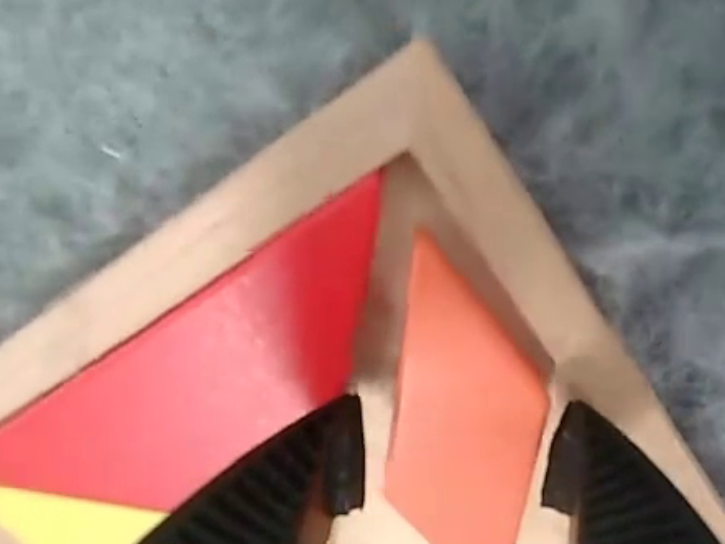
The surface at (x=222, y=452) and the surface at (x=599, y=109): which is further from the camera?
surface at (x=222, y=452)
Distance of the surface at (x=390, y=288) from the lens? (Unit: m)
0.120
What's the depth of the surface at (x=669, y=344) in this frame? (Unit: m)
0.121
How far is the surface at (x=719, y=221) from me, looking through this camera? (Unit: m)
0.112
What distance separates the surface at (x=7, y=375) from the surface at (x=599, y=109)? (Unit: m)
0.103
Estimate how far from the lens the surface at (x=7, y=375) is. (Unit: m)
0.127
